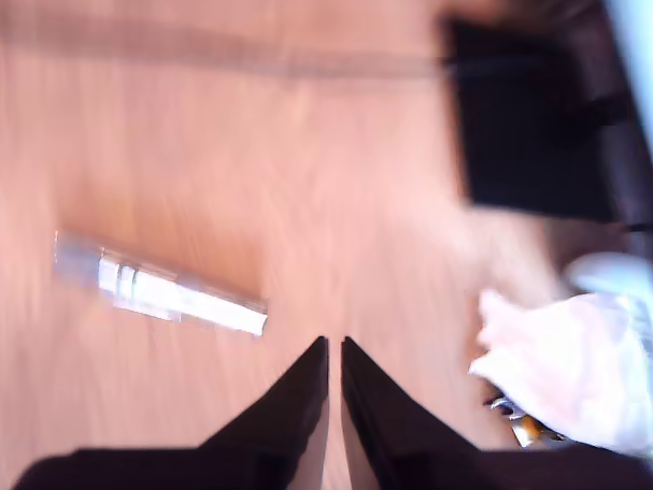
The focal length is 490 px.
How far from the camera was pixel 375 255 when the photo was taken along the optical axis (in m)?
0.34

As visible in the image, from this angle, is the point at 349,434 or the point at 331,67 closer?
the point at 349,434

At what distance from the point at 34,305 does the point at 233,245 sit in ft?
0.35

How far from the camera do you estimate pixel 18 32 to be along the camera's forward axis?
0.28 m

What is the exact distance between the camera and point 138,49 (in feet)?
1.00

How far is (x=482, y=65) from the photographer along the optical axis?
450 mm

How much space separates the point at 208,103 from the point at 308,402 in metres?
0.26

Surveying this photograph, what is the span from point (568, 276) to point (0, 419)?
40.2cm

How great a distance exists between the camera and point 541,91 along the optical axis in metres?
0.47

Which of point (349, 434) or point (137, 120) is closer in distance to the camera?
point (349, 434)

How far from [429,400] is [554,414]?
0.278ft

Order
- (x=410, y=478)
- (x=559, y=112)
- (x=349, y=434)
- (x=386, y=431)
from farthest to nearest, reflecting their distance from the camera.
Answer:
(x=559, y=112) → (x=349, y=434) → (x=386, y=431) → (x=410, y=478)

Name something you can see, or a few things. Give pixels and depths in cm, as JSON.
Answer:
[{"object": "pointer", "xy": [158, 289], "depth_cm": 26.5}]

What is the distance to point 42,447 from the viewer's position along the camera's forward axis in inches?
8.96

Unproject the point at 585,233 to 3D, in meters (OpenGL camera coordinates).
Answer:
(0.238, 0.010, -0.452)

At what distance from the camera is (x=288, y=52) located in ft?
1.18

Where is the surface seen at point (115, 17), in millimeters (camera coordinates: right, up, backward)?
(-131, 142, -306)

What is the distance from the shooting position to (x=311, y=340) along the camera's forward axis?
30.3cm
